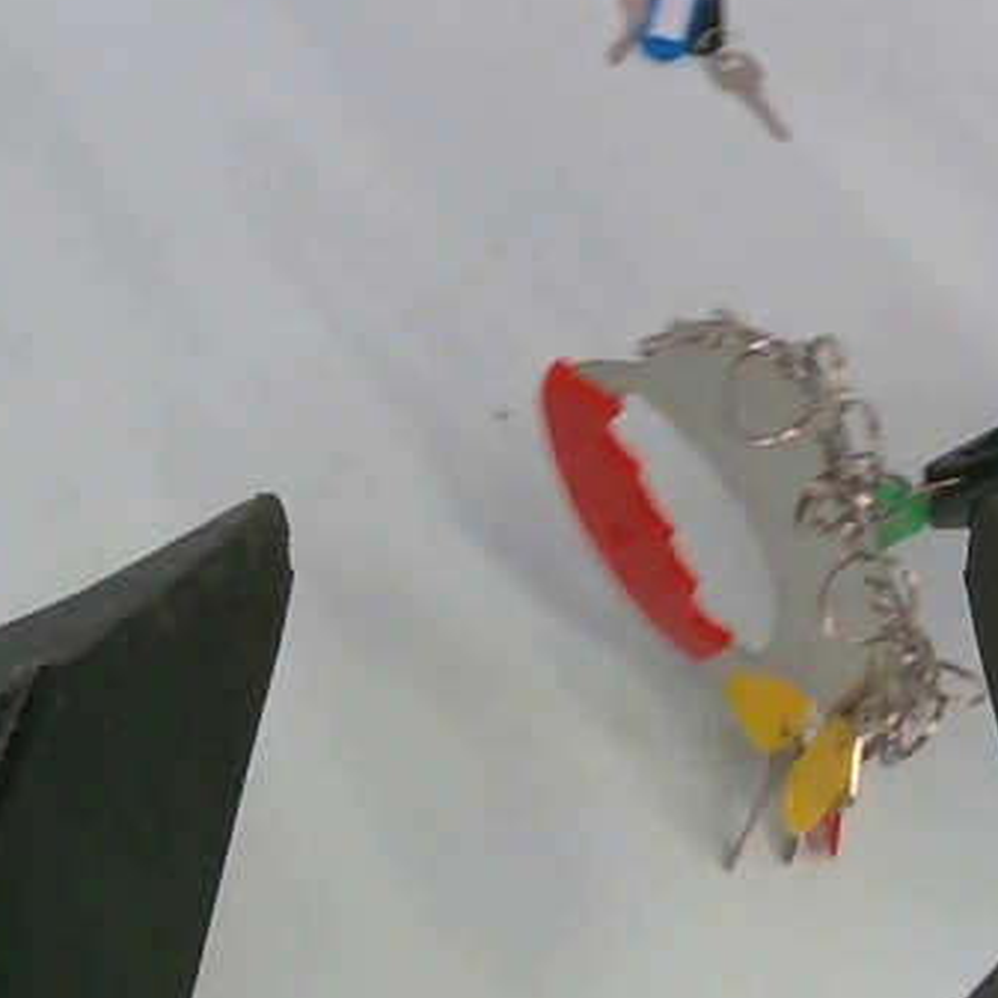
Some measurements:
Query: remaining fingertip advance to the yellow tag at (821,782) in cm? Answer in JSON.
Result: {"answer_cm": 4.4}
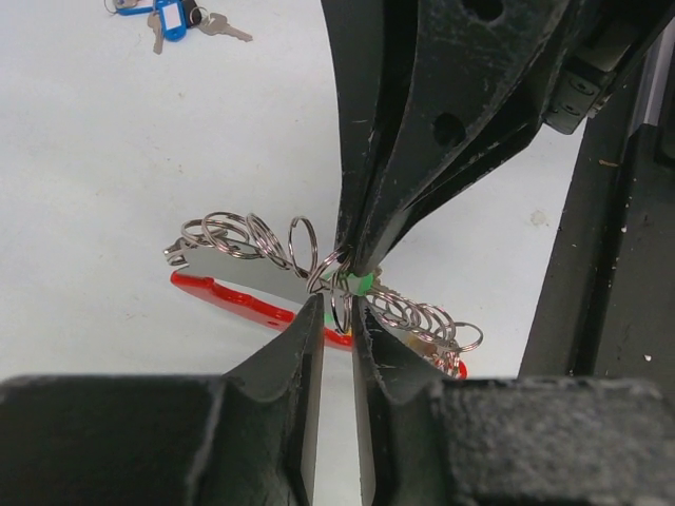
Query: remaining fingertip advance to the plain silvery key at (214,25) in cm? Answer in JSON.
Result: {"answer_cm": 32.3}
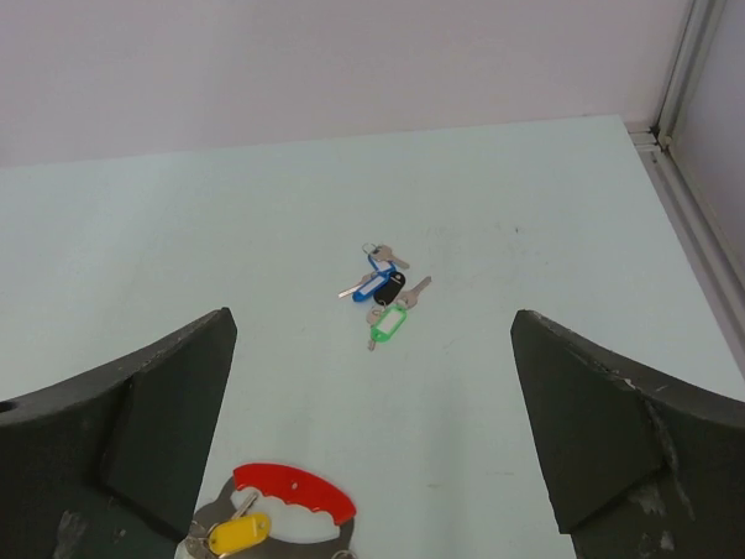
Query: remaining fingertip advance to the black tag in cm? Answer in JSON.
Result: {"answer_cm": 23.0}
